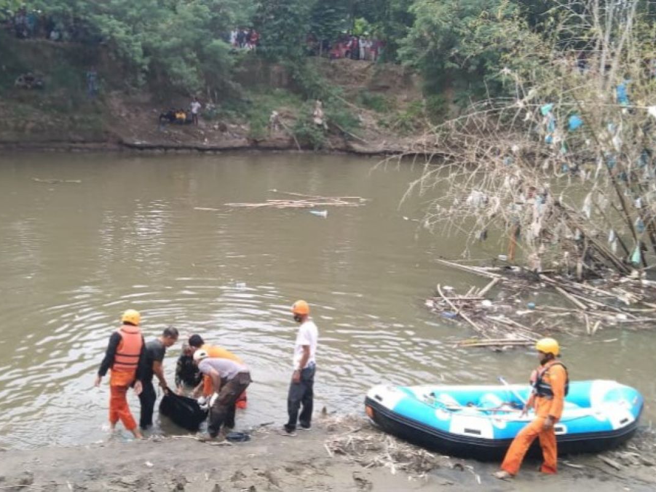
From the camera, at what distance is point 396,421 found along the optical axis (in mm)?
8986

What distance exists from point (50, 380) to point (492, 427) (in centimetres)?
609

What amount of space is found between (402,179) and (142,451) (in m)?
23.7

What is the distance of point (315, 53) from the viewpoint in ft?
148

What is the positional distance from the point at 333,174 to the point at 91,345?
68.0 ft

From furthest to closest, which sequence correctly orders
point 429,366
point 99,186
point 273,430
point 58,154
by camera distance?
point 58,154 → point 99,186 → point 429,366 → point 273,430

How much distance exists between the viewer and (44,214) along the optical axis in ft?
68.3

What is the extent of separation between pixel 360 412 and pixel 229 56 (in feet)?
99.7

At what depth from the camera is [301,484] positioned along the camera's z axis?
26.3ft

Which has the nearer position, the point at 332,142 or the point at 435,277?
the point at 435,277

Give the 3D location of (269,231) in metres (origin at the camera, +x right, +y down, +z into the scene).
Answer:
(-1.52, -0.38, 20.03)

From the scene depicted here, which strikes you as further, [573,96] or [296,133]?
[296,133]

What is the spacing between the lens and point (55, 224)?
19829mm

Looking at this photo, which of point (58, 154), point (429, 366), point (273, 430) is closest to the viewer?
point (273, 430)

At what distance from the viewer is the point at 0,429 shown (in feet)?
30.5

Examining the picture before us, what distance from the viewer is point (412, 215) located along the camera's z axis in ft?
76.3

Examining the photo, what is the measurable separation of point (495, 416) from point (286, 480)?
251cm

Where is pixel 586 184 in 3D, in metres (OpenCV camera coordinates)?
(6.11, -1.46, 18.06)

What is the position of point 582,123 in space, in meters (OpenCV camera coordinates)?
(4.91, -2.36, 14.70)

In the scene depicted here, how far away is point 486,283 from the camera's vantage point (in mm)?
15728

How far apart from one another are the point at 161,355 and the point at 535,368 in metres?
5.67

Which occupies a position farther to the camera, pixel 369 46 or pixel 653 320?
pixel 369 46

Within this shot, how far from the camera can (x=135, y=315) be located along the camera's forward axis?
8.88 m
